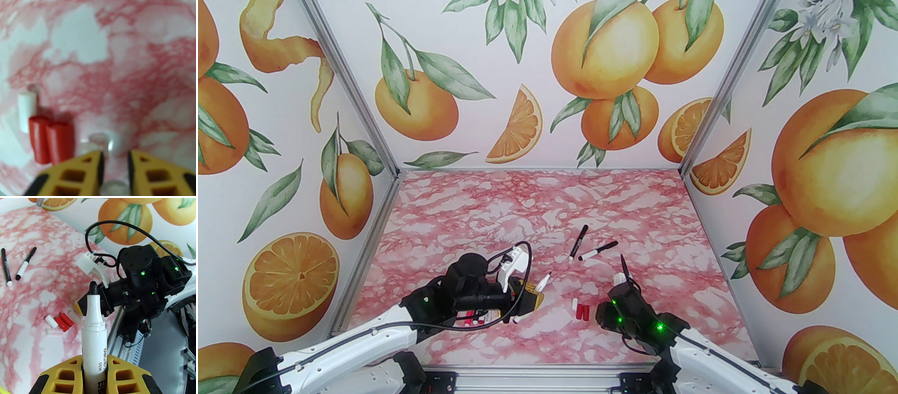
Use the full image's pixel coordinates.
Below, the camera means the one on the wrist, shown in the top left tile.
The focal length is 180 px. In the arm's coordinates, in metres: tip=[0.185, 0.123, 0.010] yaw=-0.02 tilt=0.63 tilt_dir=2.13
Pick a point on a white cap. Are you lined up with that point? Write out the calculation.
White cap: pixel (27, 109)
Where the gripper would land if it went straight down: (127, 151)
Gap right in the picture ≈ -0.075 m
Gap up in the picture ≈ 0.022 m
Picture right, in the arm's axes = (cos(yaw), sin(yaw)) = (cos(-0.02), sin(-0.02)) = (1.000, -0.020)
Picture up, in the arm's axes = (-sin(yaw), cos(yaw)) = (0.020, 1.000)
Move = gap right × picture right + gap up × picture up = -0.075 × (1.000, -0.020) + 0.022 × (0.020, 1.000) = (-0.075, 0.024) m
Target = tip + move = (0.185, 0.123) + (-0.075, 0.024) = (0.110, 0.147) m
Length of the move = √((-0.075)² + 0.024²) = 0.079 m
Lined up (within 0.02 m)? 0.079 ≥ 0.02, so no
